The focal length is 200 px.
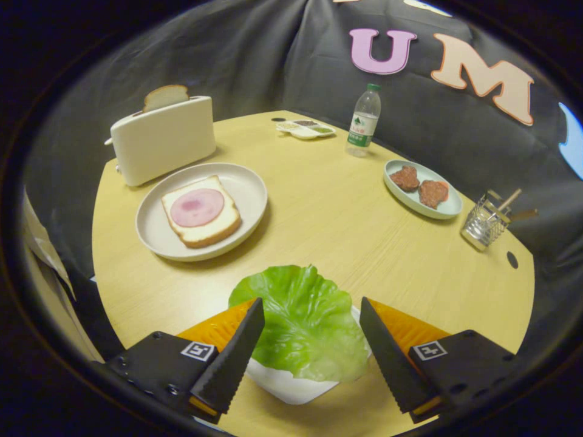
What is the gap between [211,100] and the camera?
314mm

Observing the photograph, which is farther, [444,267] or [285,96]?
[285,96]

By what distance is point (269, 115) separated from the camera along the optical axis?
2.418ft

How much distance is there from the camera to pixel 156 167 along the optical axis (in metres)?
0.326

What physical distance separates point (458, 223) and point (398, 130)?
451 millimetres

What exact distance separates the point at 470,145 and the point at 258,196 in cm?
63.0

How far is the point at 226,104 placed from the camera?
0.805 meters

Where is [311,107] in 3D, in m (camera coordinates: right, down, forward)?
(0.075, -0.604, 0.800)

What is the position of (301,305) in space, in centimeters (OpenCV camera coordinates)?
(0.7, 8.6, 15.6)

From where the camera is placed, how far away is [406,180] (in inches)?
14.95

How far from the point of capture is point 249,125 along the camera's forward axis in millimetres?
618

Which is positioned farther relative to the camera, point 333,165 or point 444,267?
point 333,165

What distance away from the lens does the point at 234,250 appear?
25.5cm

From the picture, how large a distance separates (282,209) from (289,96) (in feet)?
2.878

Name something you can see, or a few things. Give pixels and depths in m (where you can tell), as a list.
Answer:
- green lettuce leaf (305,318): 0.149 m
- round white plate (250,188): 0.322 m
- clear water bottle (364,121)
- round wooden table (337,231): 0.294 m
- pale oval plate (442,209)
- wire holder (485,224)

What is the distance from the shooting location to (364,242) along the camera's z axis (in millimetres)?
280

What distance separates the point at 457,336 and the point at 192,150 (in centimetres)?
48.7

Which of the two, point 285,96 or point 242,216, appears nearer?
point 242,216
